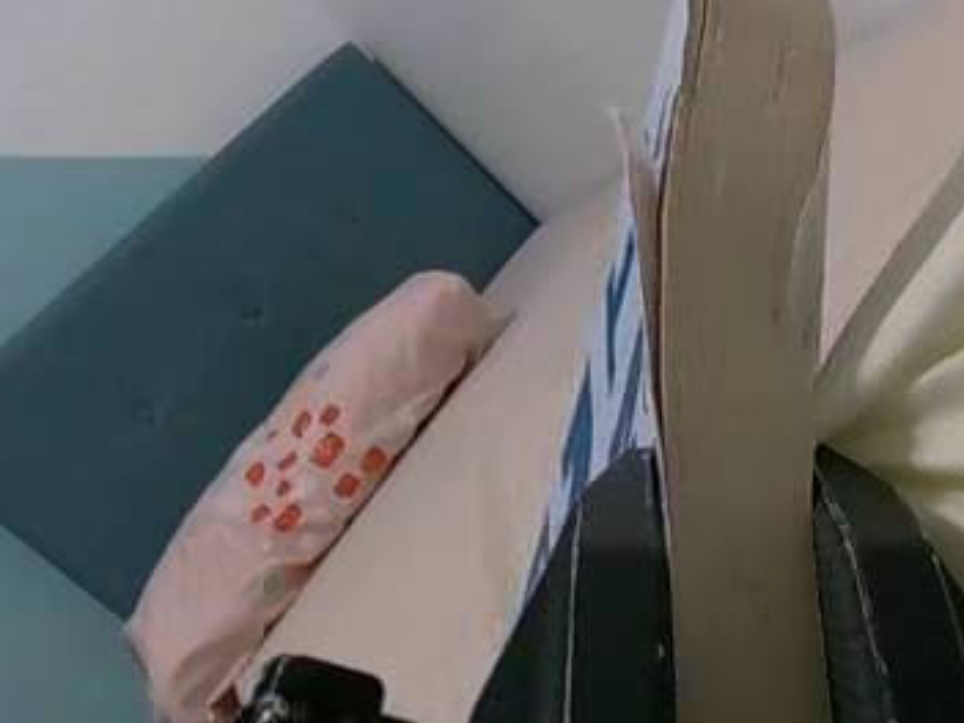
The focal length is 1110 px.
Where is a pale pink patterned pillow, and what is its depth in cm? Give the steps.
Pixel: (311, 471)
Opposite edges: (151, 693), (450, 272)
Size in pixels = √((450 − 151)² + (693 − 272)²) = 516 px
Physical size ≈ 54.1 cm
Depth = focal length × physical size ÷ size in pixels = 1110 × 54.1 ÷ 516 = 116.4 cm
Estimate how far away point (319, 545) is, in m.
1.167
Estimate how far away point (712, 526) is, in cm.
8.7
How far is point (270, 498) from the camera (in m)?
1.161
